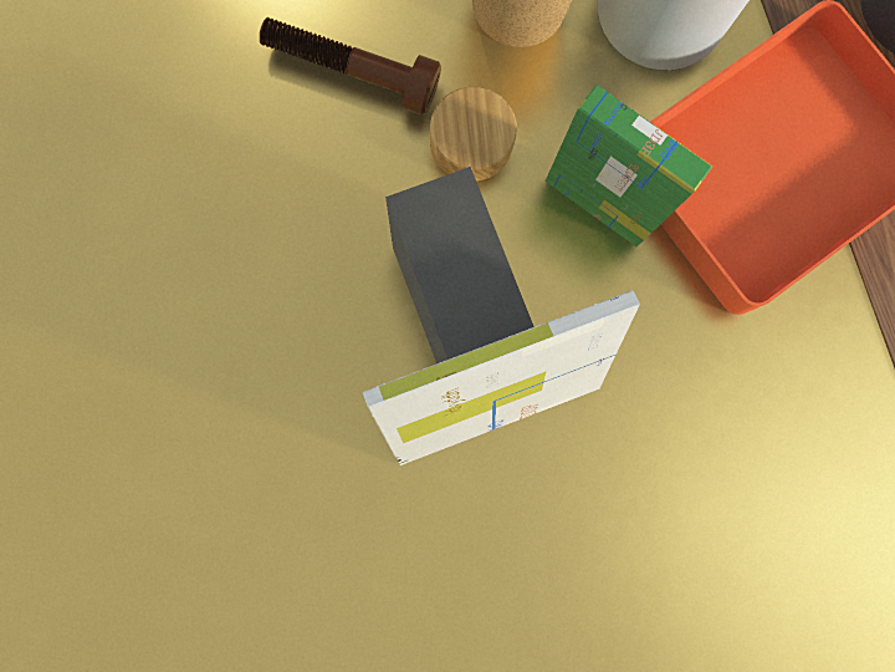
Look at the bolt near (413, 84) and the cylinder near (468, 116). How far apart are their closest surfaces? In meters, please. About 0.005 metres
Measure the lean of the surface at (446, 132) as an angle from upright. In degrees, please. About 90°
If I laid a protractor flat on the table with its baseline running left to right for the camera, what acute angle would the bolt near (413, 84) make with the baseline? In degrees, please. About 19°
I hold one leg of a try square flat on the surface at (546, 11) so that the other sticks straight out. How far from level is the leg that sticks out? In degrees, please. About 4°
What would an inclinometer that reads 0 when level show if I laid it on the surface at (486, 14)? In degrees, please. About 86°
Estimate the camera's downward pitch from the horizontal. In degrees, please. About 82°
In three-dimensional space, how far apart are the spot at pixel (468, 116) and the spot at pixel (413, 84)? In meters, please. About 0.034 metres
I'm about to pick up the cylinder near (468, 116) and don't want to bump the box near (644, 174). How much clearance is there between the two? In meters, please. About 0.024 metres
